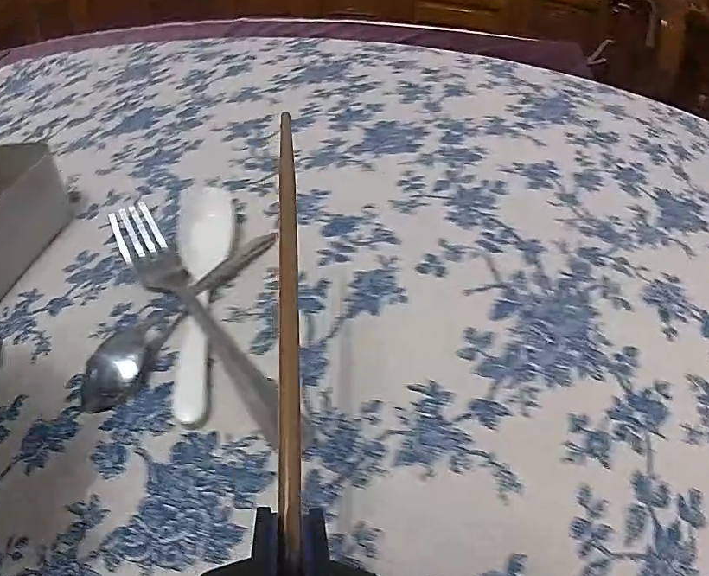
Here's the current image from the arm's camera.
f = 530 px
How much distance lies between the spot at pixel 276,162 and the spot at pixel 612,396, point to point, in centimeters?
Around 27 centimeters.

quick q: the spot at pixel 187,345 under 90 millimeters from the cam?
no

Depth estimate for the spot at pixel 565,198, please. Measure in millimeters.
351 millimeters or so.

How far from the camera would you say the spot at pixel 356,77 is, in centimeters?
51 centimeters.

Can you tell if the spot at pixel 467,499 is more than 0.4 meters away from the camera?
no

